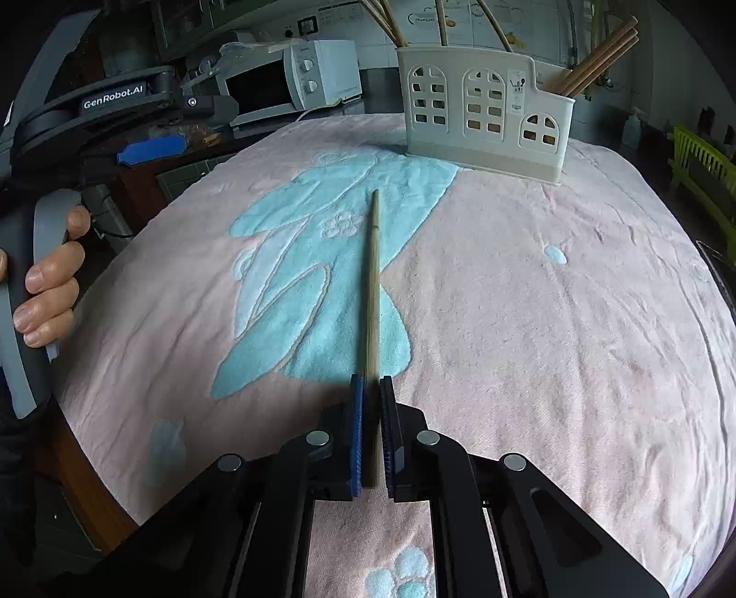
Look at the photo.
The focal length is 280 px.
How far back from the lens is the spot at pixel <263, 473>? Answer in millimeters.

Approximately 68 mm.

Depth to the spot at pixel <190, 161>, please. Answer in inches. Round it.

The spot at pixel <190, 161> sits about 31 in away.

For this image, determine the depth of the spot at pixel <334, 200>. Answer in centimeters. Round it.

The camera is 26 cm from the spot at pixel <334, 200>.

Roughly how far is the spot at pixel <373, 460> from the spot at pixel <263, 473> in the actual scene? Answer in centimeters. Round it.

Close to 5 cm.

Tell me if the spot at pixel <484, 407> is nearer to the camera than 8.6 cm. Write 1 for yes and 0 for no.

0

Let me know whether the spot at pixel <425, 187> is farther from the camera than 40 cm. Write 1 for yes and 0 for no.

0

